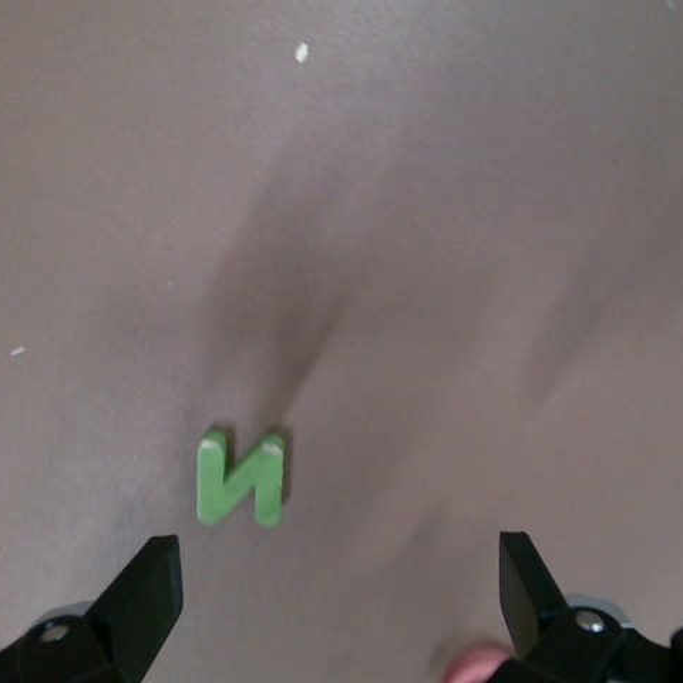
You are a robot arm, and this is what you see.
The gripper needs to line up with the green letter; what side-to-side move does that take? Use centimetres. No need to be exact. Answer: left 4 cm
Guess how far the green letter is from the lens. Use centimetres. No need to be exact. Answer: about 20 cm
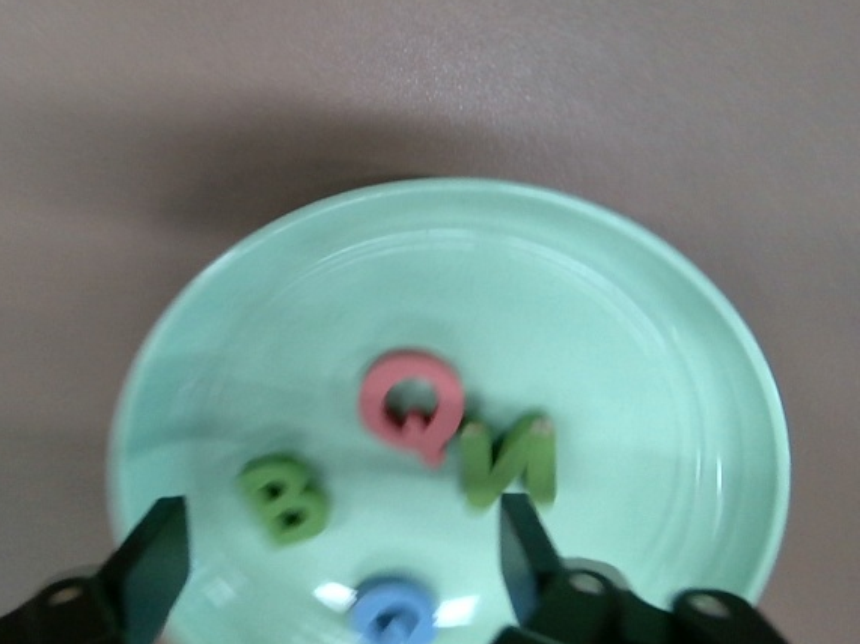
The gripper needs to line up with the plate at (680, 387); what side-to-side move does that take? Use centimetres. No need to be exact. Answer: right 10 cm
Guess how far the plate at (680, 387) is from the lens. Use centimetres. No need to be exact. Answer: about 18 cm
